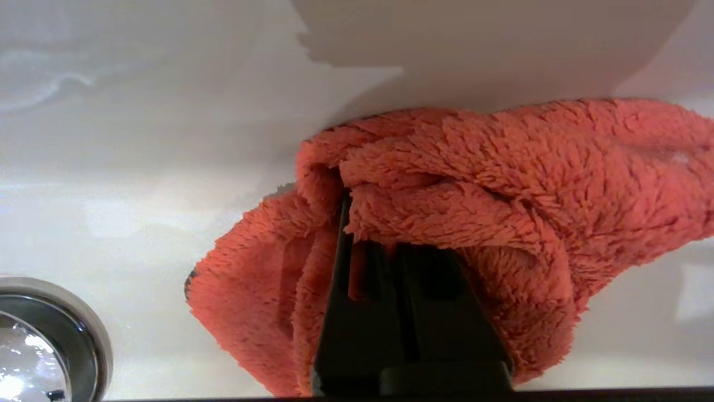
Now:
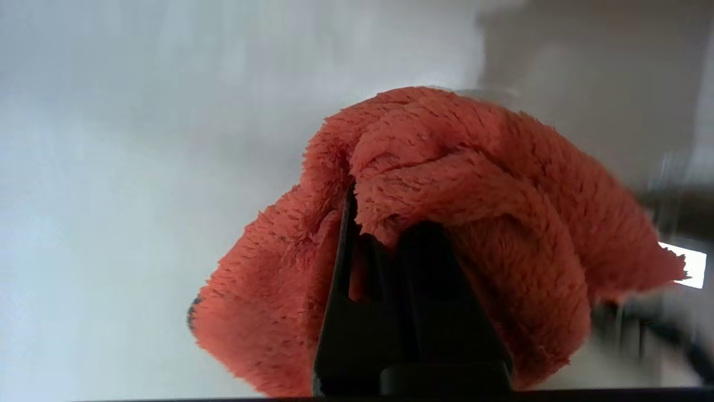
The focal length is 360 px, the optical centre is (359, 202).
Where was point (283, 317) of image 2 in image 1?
moved
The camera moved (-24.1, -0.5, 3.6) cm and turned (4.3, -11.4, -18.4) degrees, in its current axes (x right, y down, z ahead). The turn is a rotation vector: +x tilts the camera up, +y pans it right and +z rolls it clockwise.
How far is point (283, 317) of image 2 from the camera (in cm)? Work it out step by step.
Match in image 1: it moved, so can't triangulate
Depth by eye ≈ 11.7 cm
